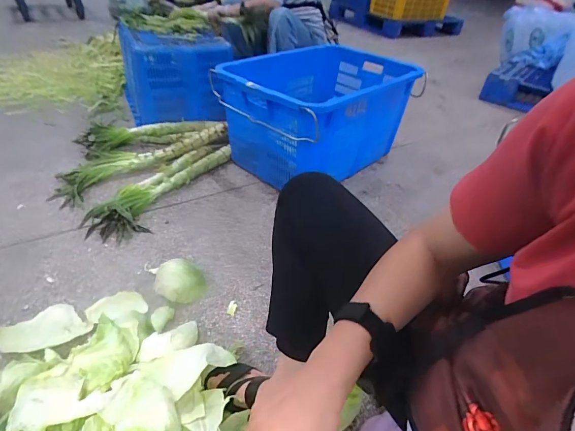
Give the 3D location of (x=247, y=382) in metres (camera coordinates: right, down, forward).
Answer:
(-0.073, 0.308, 0.636)

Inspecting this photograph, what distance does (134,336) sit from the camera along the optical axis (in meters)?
0.688

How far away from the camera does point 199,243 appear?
39.63 inches

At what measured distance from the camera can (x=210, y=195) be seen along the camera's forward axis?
1.205 metres

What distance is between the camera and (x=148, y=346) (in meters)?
0.691

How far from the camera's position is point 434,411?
0.329 m

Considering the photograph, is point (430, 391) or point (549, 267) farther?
point (430, 391)

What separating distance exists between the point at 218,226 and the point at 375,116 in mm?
682

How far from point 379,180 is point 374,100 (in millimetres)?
313

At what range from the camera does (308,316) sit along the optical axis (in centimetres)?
59.3

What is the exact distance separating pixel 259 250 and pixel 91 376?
1.650 feet

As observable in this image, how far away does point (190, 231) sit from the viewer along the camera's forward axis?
3.438ft

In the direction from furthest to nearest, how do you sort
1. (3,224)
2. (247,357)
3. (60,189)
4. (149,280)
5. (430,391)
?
(60,189) > (3,224) > (149,280) > (247,357) > (430,391)

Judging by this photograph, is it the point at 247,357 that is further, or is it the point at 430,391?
the point at 247,357

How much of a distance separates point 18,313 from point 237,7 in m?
1.500

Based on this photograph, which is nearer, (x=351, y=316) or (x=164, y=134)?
(x=351, y=316)

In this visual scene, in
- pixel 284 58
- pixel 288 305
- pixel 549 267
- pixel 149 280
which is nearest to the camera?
pixel 549 267

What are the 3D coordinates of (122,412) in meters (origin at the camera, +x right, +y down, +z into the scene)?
(-0.254, 0.305, 0.532)

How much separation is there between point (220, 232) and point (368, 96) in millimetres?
637

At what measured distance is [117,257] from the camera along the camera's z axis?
941mm

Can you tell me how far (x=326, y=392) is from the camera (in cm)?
31.4

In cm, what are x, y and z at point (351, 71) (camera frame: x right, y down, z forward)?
(29.4, -65.6, 157.6)

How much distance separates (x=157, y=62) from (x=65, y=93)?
845mm
